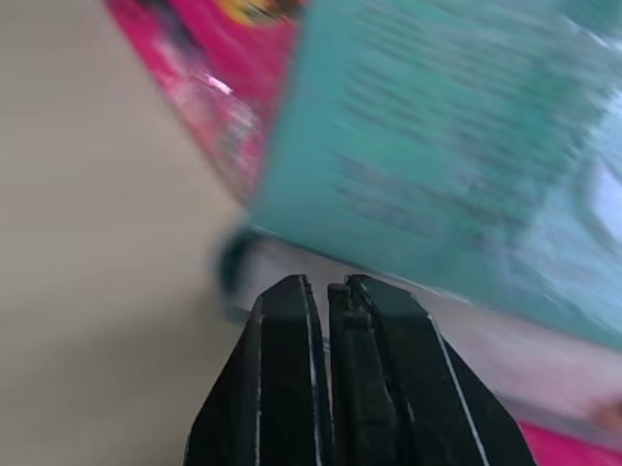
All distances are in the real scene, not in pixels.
**So how far is point (423, 237) from point (409, 52)?**
about 4.9 cm

**Compute the depth of point (409, 52) in camera coordinates.**
about 13.9 cm

**Please report how much more distance separates the camera from point (606, 311) than from point (344, 296).**
about 3.0 cm

**Along the viewing direction, how far away is point (382, 421)?**
about 6.4 cm

**Give me the range from the camera to point (435, 189).**
about 12.2 cm

**I need to know if point (385, 195) is closer than 20 cm to the camera.**
yes

